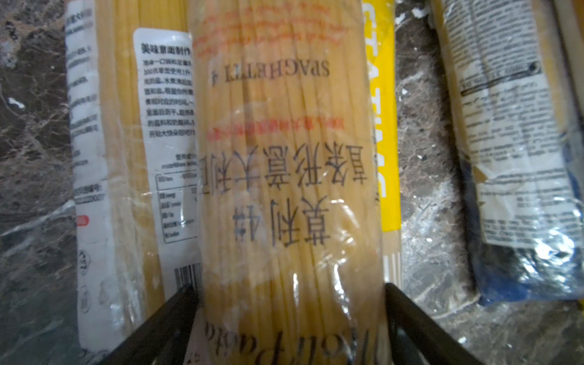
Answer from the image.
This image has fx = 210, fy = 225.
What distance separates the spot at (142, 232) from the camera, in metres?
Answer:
0.090
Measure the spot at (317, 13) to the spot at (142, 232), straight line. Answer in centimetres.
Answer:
11.0
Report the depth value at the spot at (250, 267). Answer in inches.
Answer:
2.8
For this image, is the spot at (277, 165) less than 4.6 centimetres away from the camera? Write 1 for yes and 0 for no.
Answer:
0
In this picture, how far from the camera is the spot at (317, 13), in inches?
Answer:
3.0
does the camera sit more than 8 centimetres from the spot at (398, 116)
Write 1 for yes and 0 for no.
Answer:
1
